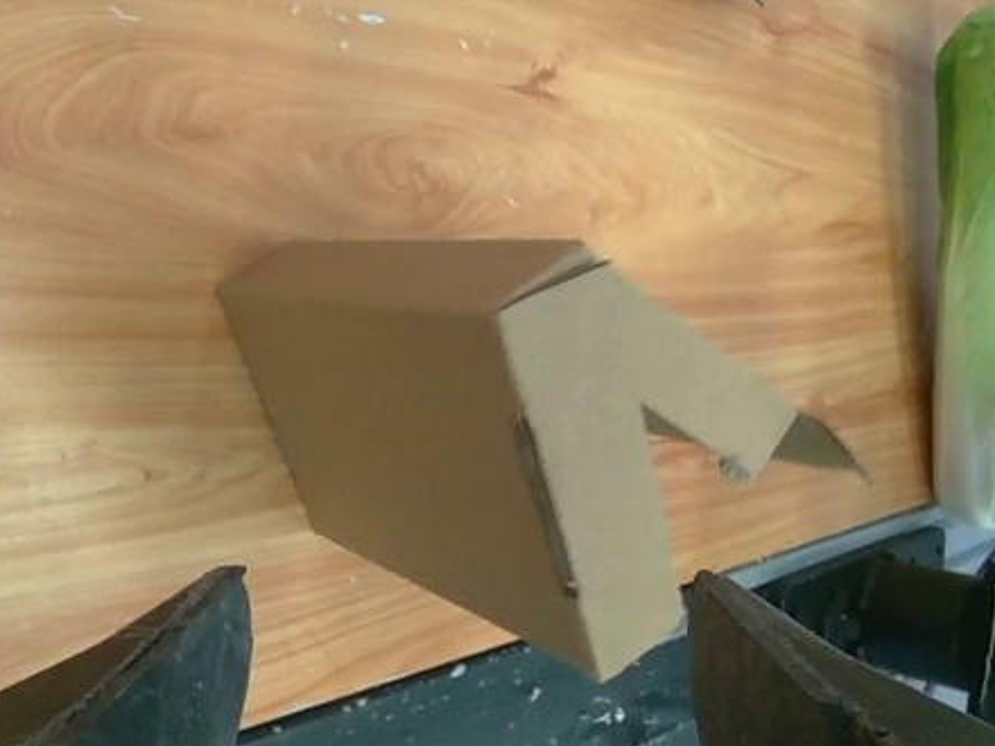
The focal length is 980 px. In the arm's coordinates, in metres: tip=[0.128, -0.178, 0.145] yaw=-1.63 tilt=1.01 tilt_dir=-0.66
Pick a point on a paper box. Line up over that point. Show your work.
Paper box: at (469, 367)
Where the gripper would land: (98, 489)
Offset right in the picture ≈ 0.025 m
Offset up in the picture ≈ 0.034 m
Picture right, in the arm's axes = (cos(yaw), sin(yaw)) = (cos(-1.63), sin(-1.63)) = (-0.059, -0.998)
Picture up, in the arm's axes = (-sin(yaw), cos(yaw)) = (0.998, -0.059)
Move = offset right · picture right + offset up · picture up = 0.025 · (-0.059, -0.998) + 0.034 · (0.998, -0.059) = (0.032, -0.027) m
Target = tip + move = (0.128, -0.178) + (0.032, -0.027) = (0.160, -0.205) m
Distance to move = √(0.032² + (-0.027)²) = 0.042 m
Lined up before the move (within 0.02 m)? 0.042 ≥ 0.02, so no
